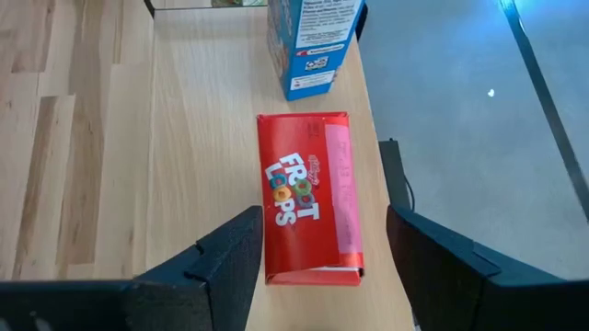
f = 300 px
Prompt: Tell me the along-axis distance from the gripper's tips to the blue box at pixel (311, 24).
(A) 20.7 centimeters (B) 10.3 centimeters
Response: B

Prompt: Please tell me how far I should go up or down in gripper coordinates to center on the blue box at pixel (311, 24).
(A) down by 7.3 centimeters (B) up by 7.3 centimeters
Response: B

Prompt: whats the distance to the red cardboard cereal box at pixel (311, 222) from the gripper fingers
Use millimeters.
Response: 9 millimeters

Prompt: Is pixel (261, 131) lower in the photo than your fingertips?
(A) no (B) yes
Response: A

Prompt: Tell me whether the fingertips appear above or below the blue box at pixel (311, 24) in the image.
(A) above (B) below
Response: B

